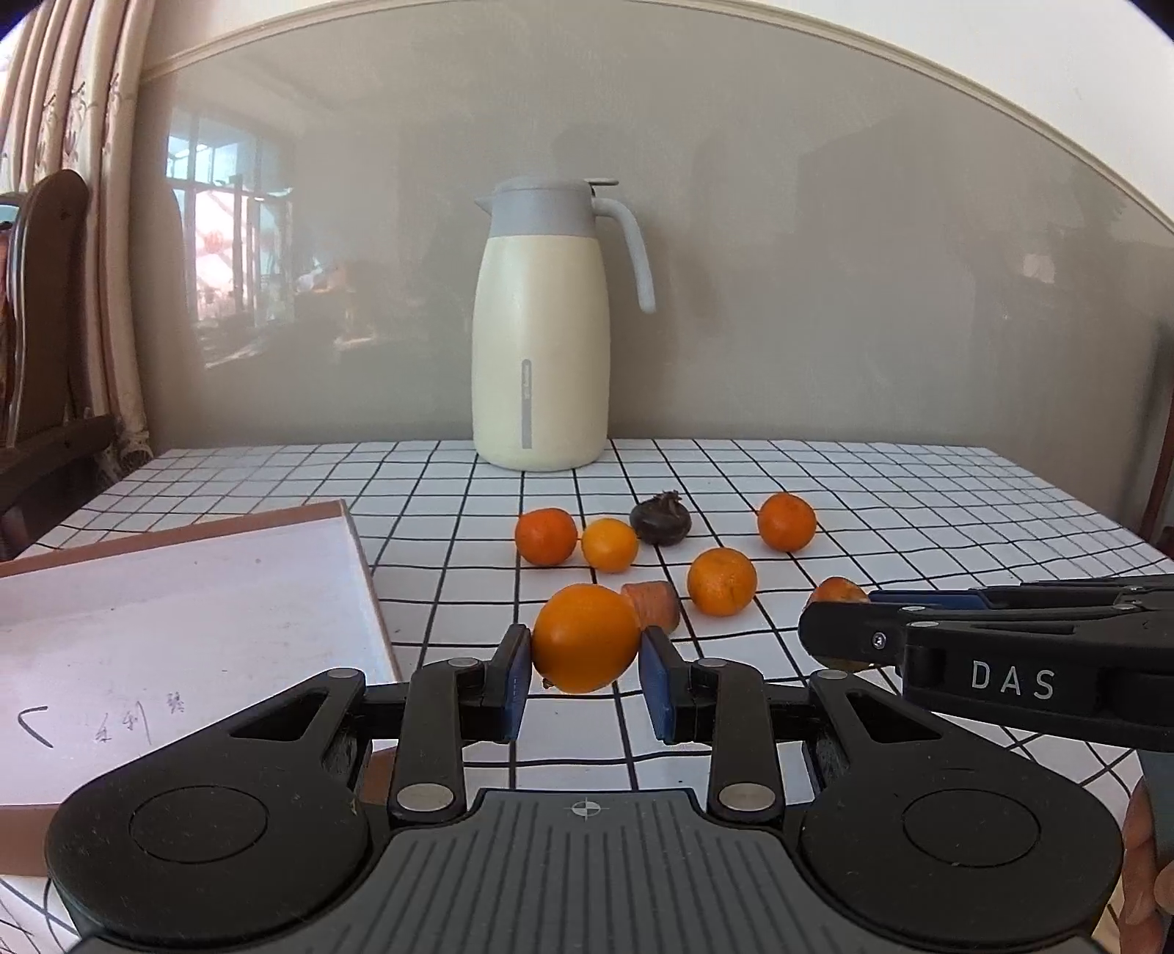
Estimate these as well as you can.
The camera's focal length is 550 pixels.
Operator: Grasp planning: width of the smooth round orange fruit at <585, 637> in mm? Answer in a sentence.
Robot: The physical width of the smooth round orange fruit at <585, 637> comes out to 29 millimeters.
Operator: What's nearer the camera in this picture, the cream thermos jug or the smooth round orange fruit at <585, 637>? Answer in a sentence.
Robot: Between the cream thermos jug and the smooth round orange fruit at <585, 637>, the one that comes first in depth is the smooth round orange fruit.
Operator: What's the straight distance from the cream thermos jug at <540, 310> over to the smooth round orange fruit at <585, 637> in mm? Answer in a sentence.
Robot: The vector from the cream thermos jug at <540, 310> to the smooth round orange fruit at <585, 637> has a length of 376 millimeters.
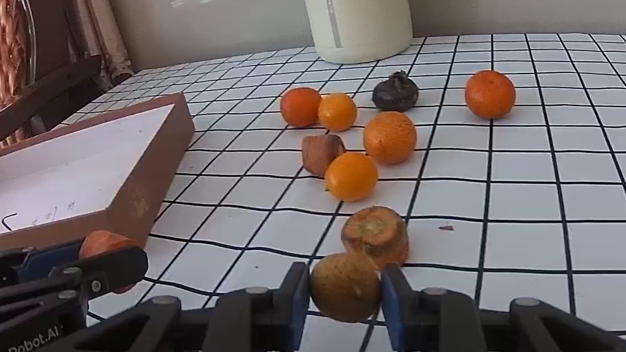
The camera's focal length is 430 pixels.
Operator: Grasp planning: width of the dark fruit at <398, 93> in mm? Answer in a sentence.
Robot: The physical width of the dark fruit at <398, 93> comes out to 41 millimeters.
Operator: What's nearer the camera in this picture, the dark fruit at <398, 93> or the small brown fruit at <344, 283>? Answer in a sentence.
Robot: Between the dark fruit at <398, 93> and the small brown fruit at <344, 283>, the one that comes first in depth is the small brown fruit.
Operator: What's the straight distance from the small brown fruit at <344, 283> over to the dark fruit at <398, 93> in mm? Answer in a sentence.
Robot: The vector from the small brown fruit at <344, 283> to the dark fruit at <398, 93> has a length of 277 millimeters.
